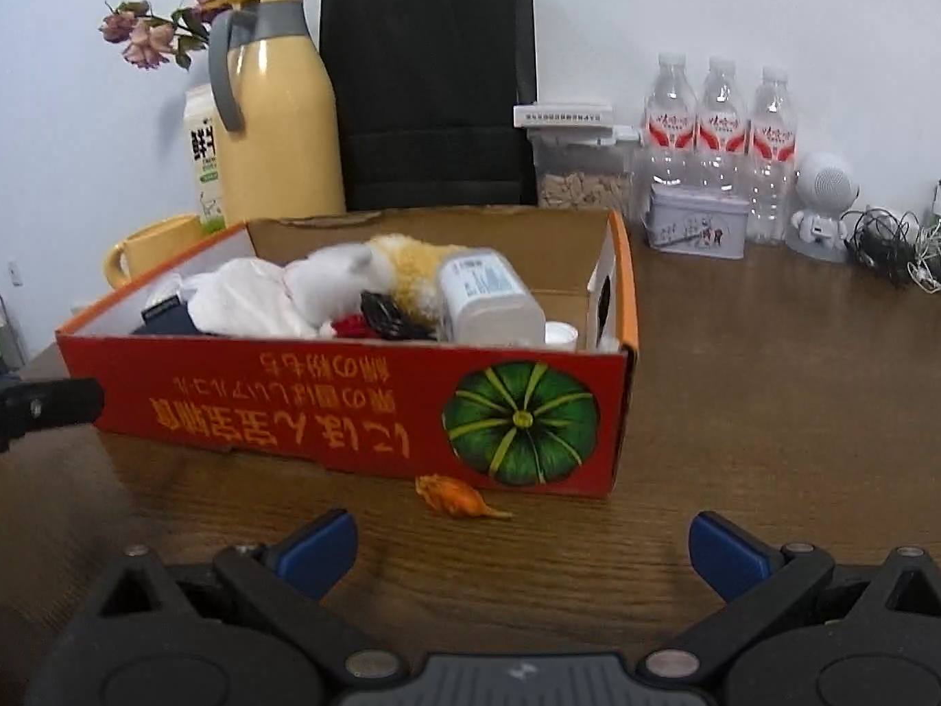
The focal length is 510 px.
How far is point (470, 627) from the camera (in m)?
0.159
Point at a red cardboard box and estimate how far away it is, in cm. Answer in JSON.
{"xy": [507, 417], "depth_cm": 18.9}
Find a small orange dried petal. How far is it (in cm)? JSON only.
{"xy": [453, 497], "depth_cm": 20.0}
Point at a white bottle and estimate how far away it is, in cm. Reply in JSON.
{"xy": [773, 125], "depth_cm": 48.2}
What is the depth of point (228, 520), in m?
0.195
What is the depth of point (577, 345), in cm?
33.0
